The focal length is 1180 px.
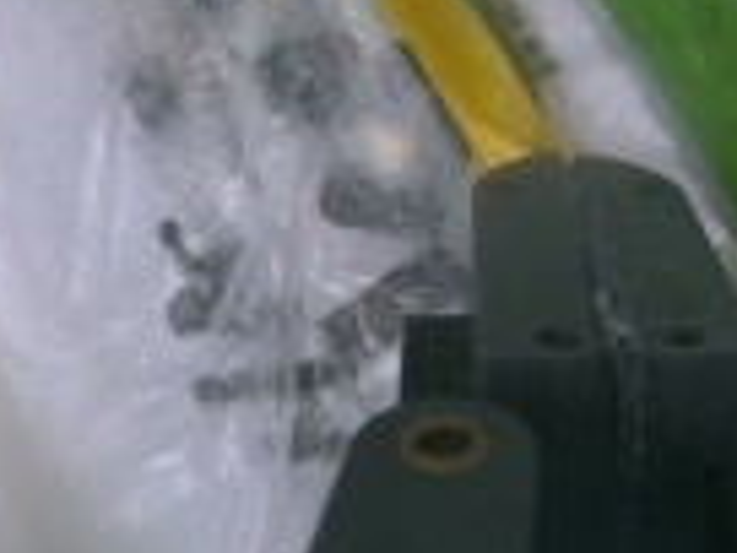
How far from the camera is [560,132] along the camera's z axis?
9.9cm

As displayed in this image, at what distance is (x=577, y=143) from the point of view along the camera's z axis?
3.92 inches

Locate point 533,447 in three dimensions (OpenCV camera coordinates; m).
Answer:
(0.010, 0.010, 0.068)

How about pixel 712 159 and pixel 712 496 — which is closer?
pixel 712 496

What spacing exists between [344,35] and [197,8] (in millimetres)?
17

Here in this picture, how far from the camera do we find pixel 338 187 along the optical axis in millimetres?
98

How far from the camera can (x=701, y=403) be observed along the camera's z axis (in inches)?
2.87

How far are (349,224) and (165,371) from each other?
20 mm

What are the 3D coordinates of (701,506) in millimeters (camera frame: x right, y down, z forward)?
(21, 15, 75)

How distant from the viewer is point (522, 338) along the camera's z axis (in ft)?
0.25

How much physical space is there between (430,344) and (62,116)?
0.168ft

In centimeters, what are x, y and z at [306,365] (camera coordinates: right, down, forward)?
(-0.5, 0.7, 9.8)

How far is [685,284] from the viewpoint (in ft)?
0.26

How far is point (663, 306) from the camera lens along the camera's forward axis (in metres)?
0.08

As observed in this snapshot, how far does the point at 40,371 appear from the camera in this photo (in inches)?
4.26

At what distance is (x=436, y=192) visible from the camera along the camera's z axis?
0.10 metres

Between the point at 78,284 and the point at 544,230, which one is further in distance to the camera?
the point at 78,284

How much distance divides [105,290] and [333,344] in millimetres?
23

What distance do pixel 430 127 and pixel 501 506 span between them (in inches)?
1.61
